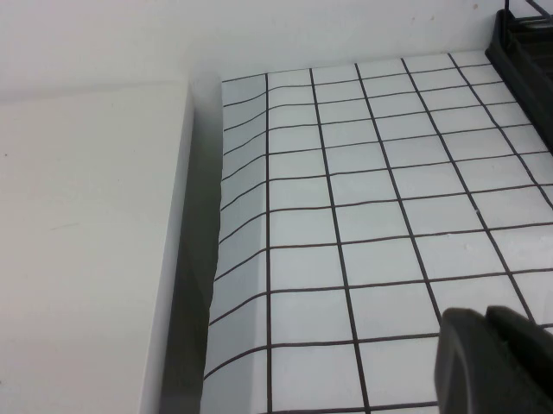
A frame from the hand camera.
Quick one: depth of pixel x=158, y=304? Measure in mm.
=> 360 mm
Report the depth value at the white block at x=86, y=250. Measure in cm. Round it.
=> 41 cm
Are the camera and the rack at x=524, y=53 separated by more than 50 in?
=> no
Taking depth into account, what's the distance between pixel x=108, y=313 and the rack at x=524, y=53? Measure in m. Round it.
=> 0.44 m
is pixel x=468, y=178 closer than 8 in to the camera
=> no
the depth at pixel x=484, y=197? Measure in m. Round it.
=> 0.41 m
